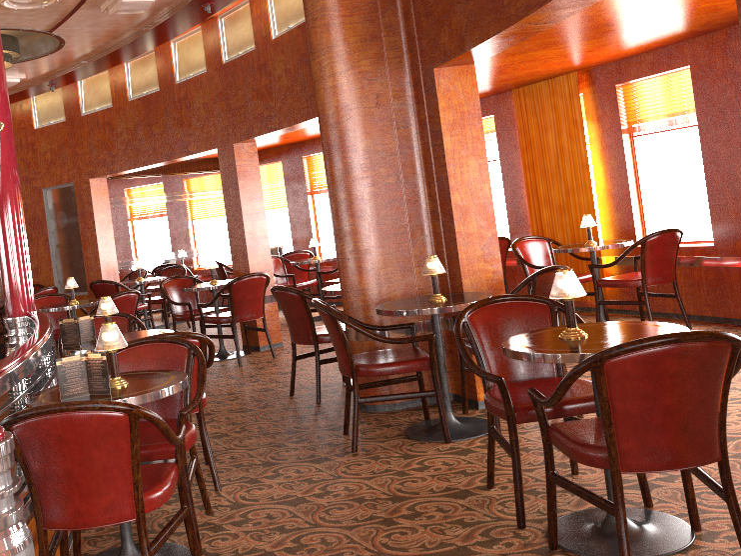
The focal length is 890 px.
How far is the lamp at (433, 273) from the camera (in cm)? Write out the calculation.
Opposite edges: (430, 254), (441, 303)
Physical size ≈ 27.7 cm
Size in pixels = √((441 − 430)² + (303 − 254)²) = 50 px
Depth = focal length × physical size / size in pixels = 890 × 27.7 / 50 = 493.1 cm
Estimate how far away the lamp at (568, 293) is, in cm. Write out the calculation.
Opposite edges: (567, 267), (569, 342)
Physical size ≈ 27.6 cm
Size in pixels = √((569 − 567)² + (342 − 267)²) = 75 px
Depth = focal length × physical size / size in pixels = 890 × 27.6 / 75 = 327.5 cm
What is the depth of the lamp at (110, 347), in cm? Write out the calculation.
Opposite edges: (104, 323), (126, 388)
Physical size ≈ 27.1 cm
Size in pixels = √((126 − 104)² + (388 − 323)²) = 69 px
Depth = focal length × physical size / size in pixels = 890 × 27.1 / 69 = 349.6 cm
